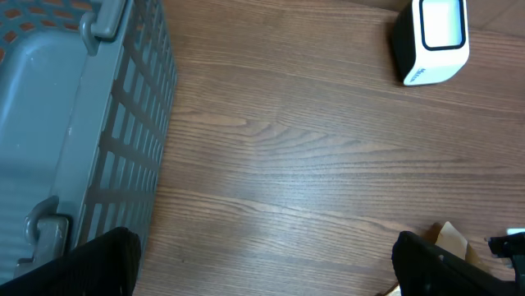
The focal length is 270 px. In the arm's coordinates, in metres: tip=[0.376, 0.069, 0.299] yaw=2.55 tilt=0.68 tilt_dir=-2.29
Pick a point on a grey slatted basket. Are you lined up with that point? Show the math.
Grey slatted basket: pixel (123, 123)
Where the gripper would land if it went straight down: (241, 215)
Error right in the image ~ -0.097 m
Error up in the image ~ 0.074 m
Image right, in the arm's axes = (cos(yaw), sin(yaw)) = (cos(2.55), sin(2.55)) = (-0.830, 0.558)
Image up, in the arm's axes = (-sin(yaw), cos(yaw)) = (-0.558, -0.830)
Move = error right * image right + error up * image up = -0.097 * (-0.830, 0.558) + 0.074 * (-0.558, -0.830) = (0.039, -0.116) m
Goal = tip + move = (0.376, 0.069) + (0.039, -0.116) = (0.415, -0.047) m
Length of the move = sqrt(0.039**2 + (-0.116)**2) = 0.122 m
Lined up (within 0.02 m)? 0.122 >= 0.02, so no
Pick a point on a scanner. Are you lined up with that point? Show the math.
Scanner: pixel (431, 37)
Where the gripper would land if it went straight down: (241, 215)
Error right in the image ~ 0.270 m
Error up in the image ~ 0.258 m
Image right, in the arm's axes = (cos(yaw), sin(yaw)) = (cos(2.55), sin(2.55)) = (-0.830, 0.558)
Image up, in the arm's axes = (-sin(yaw), cos(yaw)) = (-0.558, -0.830)
Move = error right * image right + error up * image up = 0.270 * (-0.830, 0.558) + 0.258 * (-0.558, -0.830) = (-0.368, -0.063) m
Goal = tip + move = (0.376, 0.069) + (-0.368, -0.063) = (0.008, 0.006) m
Length of the move = sqrt((-0.368)**2 + (-0.063)**2) = 0.373 m
Lined up (within 0.02 m)? 0.373 >= 0.02, so no
